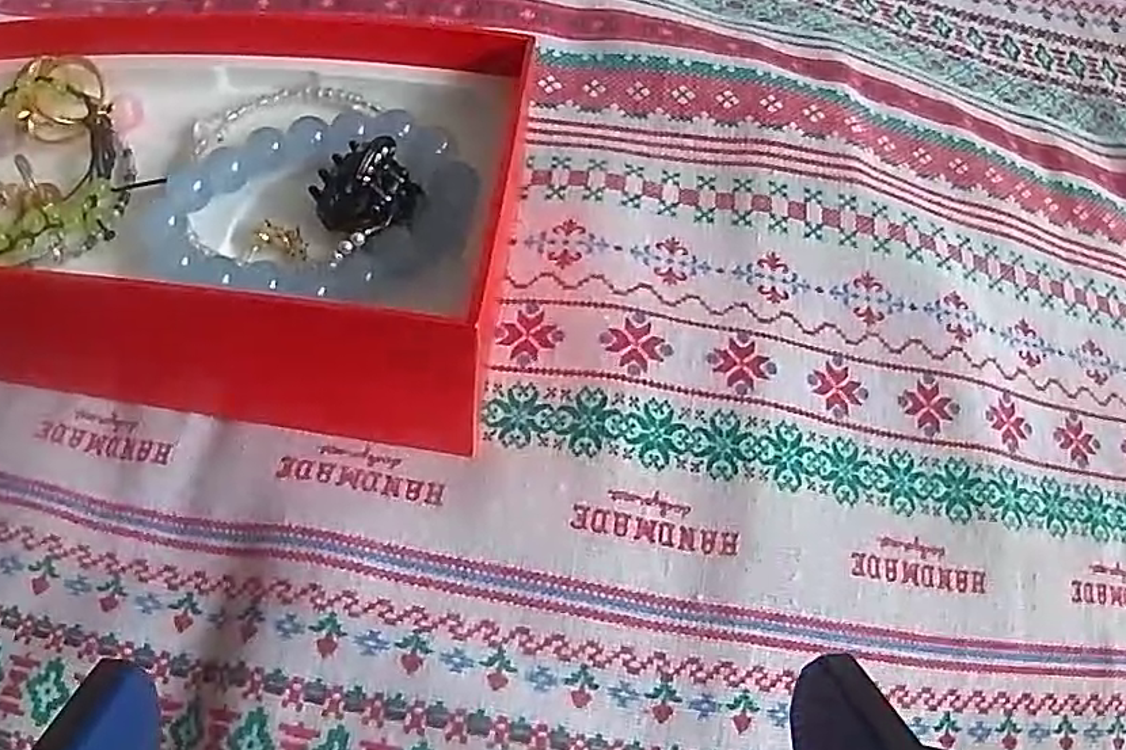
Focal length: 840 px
**Grasp planning: width of the black clip?**
2.4cm

